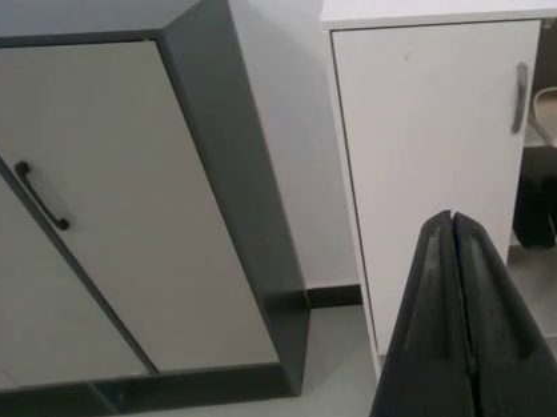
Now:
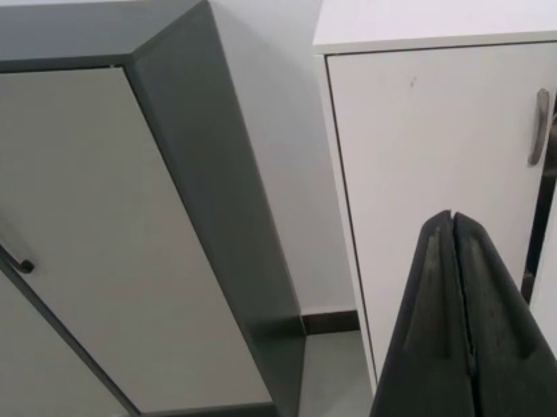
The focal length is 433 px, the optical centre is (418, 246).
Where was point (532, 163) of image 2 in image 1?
[514, 131]
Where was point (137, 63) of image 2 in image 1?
[168, 37]
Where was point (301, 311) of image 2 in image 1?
[306, 285]
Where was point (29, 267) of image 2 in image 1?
[66, 224]
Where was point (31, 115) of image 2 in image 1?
[75, 83]
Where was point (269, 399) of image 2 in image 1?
[277, 359]
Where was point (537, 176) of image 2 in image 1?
[519, 144]
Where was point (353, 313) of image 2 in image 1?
[356, 287]
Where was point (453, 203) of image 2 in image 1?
[445, 169]
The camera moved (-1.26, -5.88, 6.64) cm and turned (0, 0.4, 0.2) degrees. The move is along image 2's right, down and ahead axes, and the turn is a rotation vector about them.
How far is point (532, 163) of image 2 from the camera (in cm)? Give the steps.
Same point in image 1: (514, 131)
Lens distortion: small
With the camera's turn undone = (514, 131) rotated by (0, -0.4, -0.2) degrees = (510, 131)
Disparity in y = 131 - 163 = -32 px
Pixels from centre = 131 - 246 = -115 px
Depth = (focal length * move down - pixels from centre * move ahead) / disparity = (433 * (-5.88) - (-115) * 6.64) / (-32) = (-2546.04 - (-763.6)) / (-32) = -1782.44 / (-32) = 55.7 cm
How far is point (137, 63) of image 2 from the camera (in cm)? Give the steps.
Same point in image 1: (168, 37)
Lens distortion: small
With the camera's turn undone = (168, 37) rotated by (0, -0.4, -0.2) degrees = (163, 37)
Disparity in x = 163 - 137 = 26 px
Pixels from centre = 163 - 418 = -255 px
Depth = (focal length * move right - pixels from centre * move ahead) / disparity = (433 * (-1.26) - (-255) * 6.64) / 26 = (-545.58 - (-1693.2)) / 26 = 1147.62 / 26 = 44.1 cm
